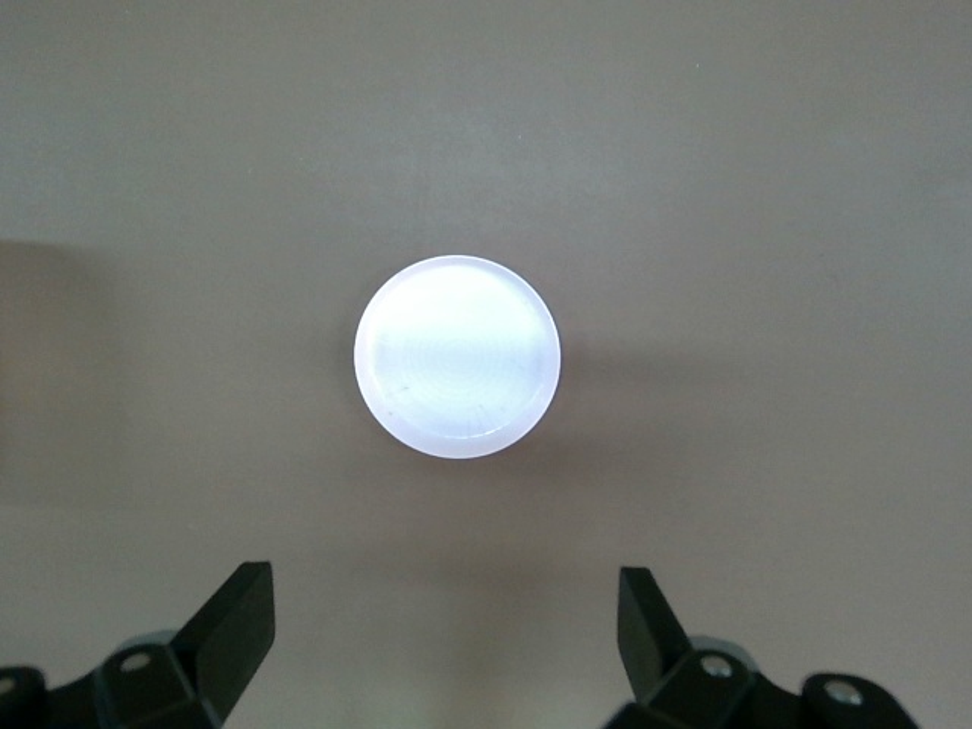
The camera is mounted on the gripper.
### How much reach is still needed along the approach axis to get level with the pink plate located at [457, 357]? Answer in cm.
38.8

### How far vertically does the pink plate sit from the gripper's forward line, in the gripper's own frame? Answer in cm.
up 2.4

